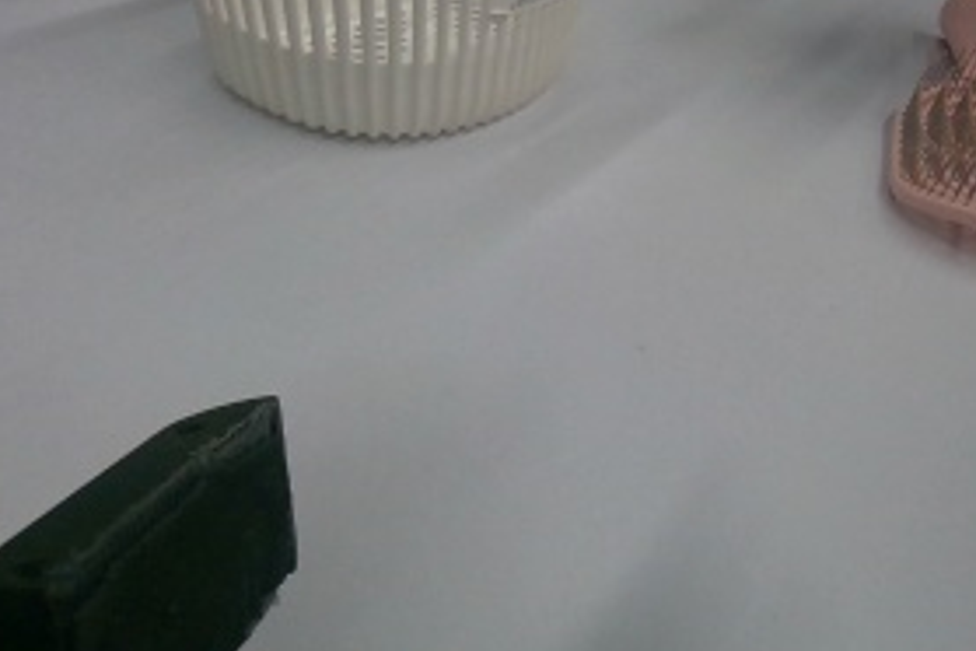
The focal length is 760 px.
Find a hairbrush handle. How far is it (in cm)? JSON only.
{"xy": [970, 12], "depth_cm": 42.5}
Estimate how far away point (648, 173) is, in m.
0.292
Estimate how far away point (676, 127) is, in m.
0.319
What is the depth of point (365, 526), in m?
0.176
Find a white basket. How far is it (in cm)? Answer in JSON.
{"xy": [383, 47], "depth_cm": 24.4}
